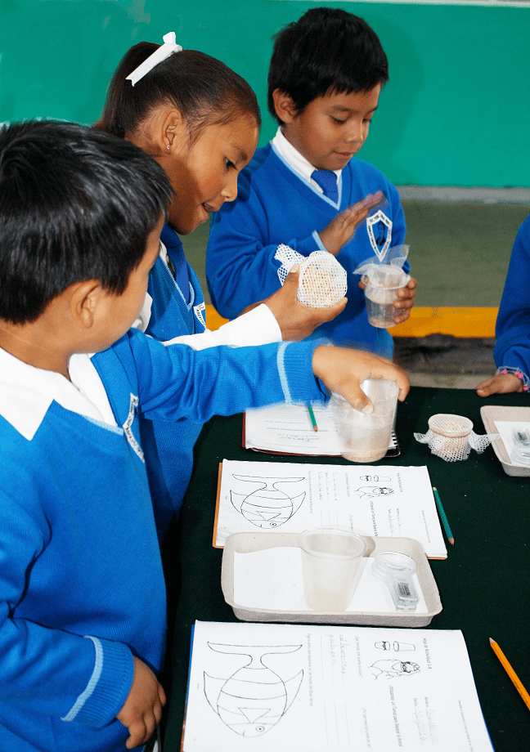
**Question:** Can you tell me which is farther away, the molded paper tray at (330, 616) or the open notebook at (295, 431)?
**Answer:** the open notebook

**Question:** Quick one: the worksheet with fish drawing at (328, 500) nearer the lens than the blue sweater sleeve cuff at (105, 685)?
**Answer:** no

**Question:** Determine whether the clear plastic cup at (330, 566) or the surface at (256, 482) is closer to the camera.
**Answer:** the clear plastic cup at (330, 566)

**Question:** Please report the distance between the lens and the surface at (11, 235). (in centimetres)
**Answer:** 90.4 centimetres

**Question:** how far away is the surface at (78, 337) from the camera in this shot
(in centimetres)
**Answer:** 97.0 centimetres

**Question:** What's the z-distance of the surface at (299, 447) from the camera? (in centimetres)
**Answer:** 134.8 centimetres

